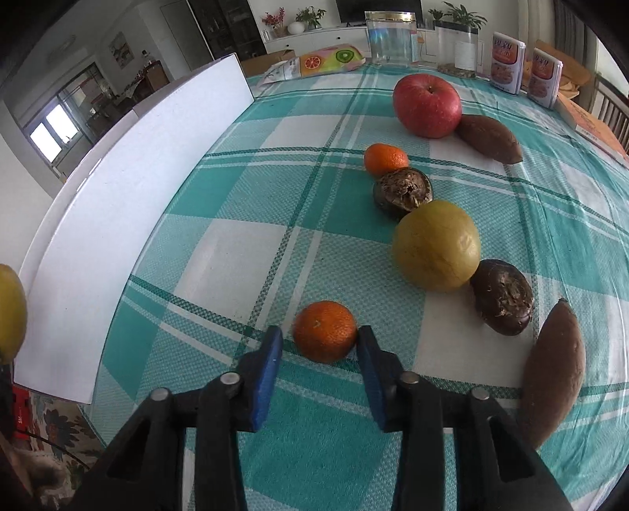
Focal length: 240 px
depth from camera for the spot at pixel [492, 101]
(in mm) 224 millimeters.
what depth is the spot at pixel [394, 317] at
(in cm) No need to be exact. 13 centimeters.
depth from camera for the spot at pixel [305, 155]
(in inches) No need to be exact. 8 inches.
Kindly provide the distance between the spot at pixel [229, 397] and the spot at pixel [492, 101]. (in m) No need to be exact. 0.44 meters.
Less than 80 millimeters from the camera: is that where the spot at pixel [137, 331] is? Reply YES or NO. NO.
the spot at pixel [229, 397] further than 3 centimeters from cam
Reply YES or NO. YES.
